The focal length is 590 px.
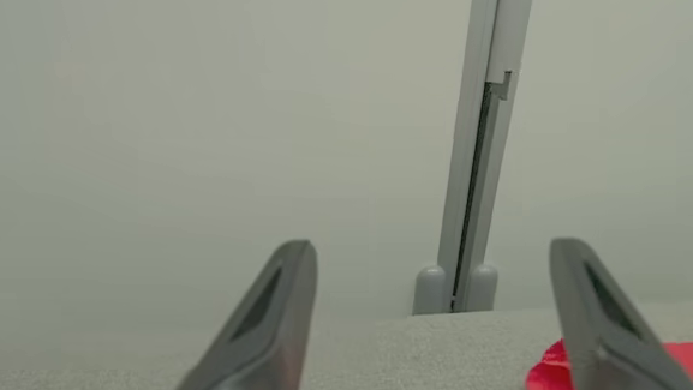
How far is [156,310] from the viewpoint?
72.9 cm

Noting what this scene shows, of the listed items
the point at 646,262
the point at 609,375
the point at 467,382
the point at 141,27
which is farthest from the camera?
the point at 646,262

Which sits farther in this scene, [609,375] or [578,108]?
[578,108]

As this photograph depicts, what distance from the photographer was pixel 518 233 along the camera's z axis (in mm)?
751

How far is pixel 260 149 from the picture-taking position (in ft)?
2.207

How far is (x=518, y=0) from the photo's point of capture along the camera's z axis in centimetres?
64.1

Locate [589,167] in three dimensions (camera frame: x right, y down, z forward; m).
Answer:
(0.314, -0.037, 0.723)

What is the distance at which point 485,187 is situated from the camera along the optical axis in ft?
2.373

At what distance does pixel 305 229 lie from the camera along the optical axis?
712mm

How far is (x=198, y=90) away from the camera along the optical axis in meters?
0.644

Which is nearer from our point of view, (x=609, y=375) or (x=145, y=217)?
(x=609, y=375)

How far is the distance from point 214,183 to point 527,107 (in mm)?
373

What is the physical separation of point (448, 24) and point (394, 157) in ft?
0.534

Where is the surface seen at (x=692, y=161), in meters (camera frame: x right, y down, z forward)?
(0.468, -0.047, 0.732)

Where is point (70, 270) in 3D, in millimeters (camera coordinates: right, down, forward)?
(-300, 84, 699)

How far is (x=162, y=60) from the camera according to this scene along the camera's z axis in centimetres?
63.0

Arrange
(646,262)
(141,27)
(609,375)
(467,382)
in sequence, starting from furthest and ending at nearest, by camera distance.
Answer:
1. (646,262)
2. (141,27)
3. (467,382)
4. (609,375)

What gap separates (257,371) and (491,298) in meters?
0.735

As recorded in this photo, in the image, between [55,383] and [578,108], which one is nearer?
[55,383]

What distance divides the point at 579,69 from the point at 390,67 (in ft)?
0.756

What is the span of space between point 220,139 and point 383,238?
0.729 ft

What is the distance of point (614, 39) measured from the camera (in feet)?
2.184
